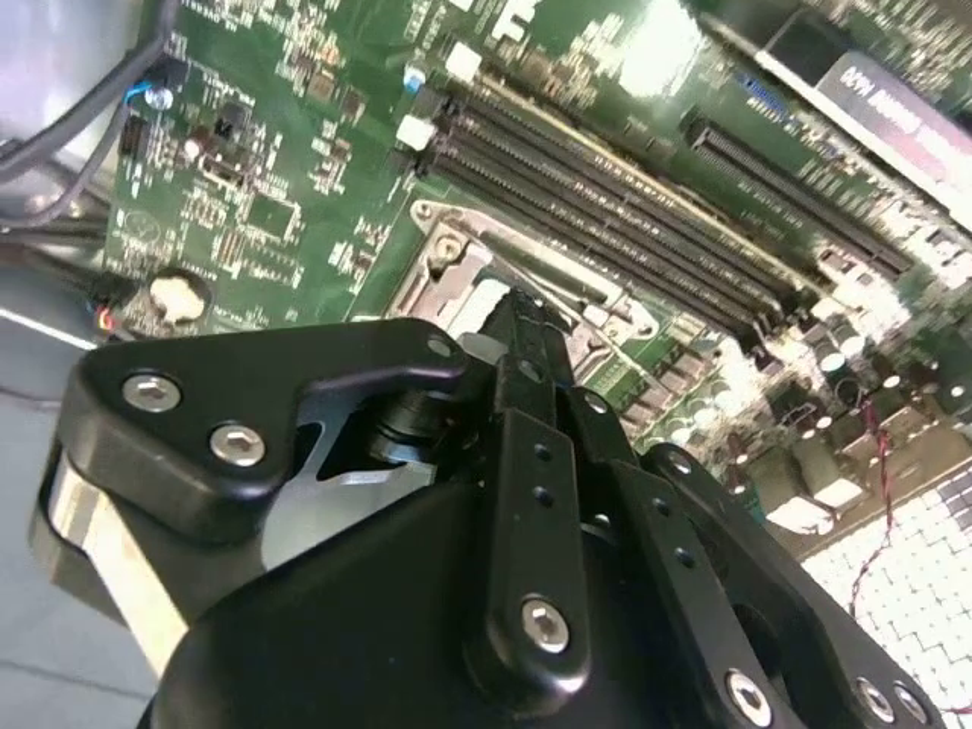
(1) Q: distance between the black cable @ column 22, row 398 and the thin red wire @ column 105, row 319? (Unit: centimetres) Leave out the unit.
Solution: 4.0
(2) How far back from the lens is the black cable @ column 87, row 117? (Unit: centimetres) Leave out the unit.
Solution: 15.2
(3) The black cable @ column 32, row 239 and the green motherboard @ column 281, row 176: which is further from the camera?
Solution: black cable
